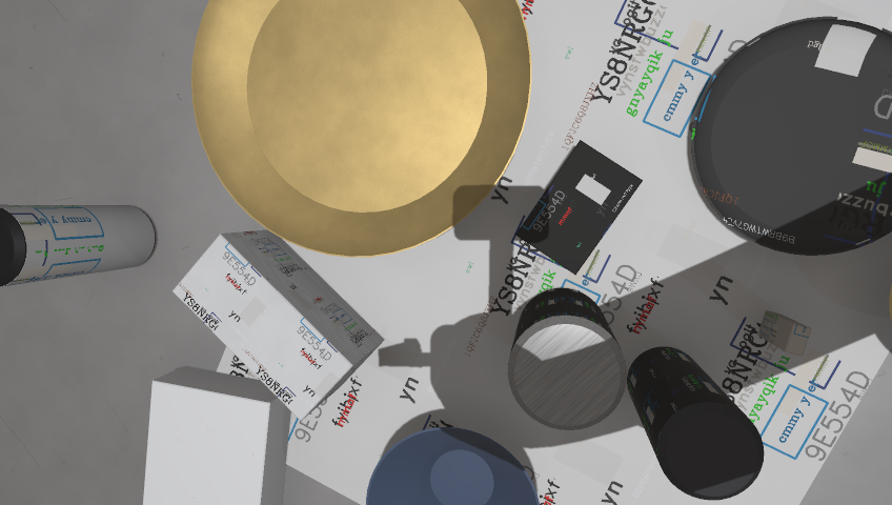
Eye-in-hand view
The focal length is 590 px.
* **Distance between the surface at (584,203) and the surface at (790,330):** 15.2cm
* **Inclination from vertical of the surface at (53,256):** 0 deg
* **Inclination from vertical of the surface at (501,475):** 35 deg
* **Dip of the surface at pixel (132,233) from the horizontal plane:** 90 deg
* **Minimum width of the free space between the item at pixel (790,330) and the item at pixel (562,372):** 10.5cm
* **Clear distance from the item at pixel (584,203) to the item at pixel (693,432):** 7.9cm
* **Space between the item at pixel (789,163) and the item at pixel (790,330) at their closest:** 4.3cm
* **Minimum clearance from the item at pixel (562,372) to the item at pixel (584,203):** 1.5cm
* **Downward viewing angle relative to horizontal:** 79 deg
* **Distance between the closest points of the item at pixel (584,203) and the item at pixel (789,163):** 3.9cm
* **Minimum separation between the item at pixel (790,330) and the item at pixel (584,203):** 12.8cm
